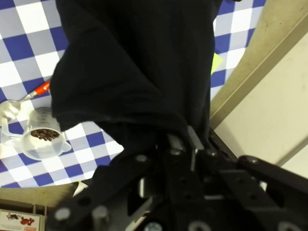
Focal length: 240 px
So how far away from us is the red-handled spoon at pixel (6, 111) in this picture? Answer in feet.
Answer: 1.4 feet.
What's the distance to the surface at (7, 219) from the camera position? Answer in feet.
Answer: 4.5 feet.
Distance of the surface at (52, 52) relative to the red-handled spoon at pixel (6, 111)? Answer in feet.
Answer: 0.5 feet.
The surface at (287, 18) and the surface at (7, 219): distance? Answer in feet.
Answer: 6.6 feet.
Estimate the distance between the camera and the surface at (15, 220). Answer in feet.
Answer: 4.5 feet.
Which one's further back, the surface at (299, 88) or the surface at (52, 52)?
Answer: The surface at (299, 88).
